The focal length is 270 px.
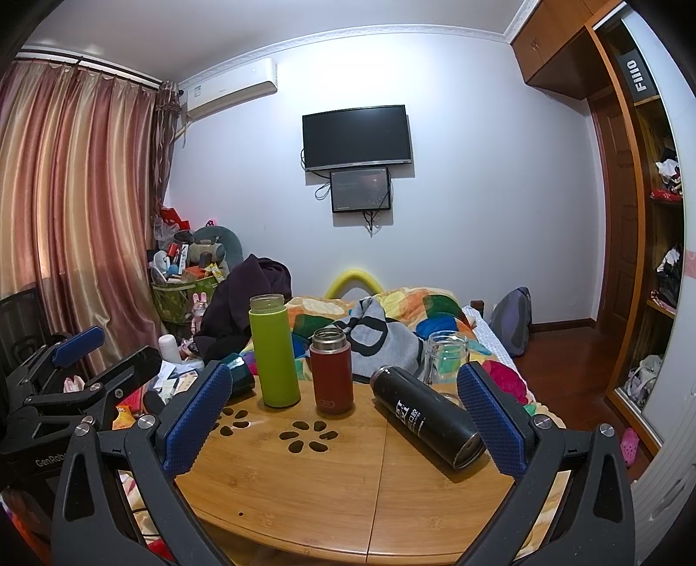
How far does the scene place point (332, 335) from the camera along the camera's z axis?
0.387 meters

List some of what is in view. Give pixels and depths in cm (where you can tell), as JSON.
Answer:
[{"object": "black flask", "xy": [429, 416], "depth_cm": 28.4}, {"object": "clear glass jar", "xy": [448, 357]}]

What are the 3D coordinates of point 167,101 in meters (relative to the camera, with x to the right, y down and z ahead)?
(-1.589, -1.716, 1.612)

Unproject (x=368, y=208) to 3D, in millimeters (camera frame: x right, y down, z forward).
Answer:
(182, -546, 1761)

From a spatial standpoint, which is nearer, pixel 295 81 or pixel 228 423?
pixel 228 423

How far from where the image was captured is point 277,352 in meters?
0.396

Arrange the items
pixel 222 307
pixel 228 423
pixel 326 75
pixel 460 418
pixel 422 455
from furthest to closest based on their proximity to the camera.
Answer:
pixel 326 75 → pixel 222 307 → pixel 228 423 → pixel 422 455 → pixel 460 418

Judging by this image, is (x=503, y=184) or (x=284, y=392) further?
(x=503, y=184)

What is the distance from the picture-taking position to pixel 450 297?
1055mm

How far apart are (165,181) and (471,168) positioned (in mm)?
2541

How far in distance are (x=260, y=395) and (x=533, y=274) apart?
2088 mm

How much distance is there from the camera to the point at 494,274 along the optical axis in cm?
177.1

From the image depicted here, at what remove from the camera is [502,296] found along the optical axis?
1.793 metres

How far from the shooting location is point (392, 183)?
5.742 feet

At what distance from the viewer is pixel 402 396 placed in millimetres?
335

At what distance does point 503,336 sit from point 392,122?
165.2 cm

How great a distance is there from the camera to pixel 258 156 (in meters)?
1.853

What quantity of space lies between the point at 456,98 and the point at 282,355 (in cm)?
207.9
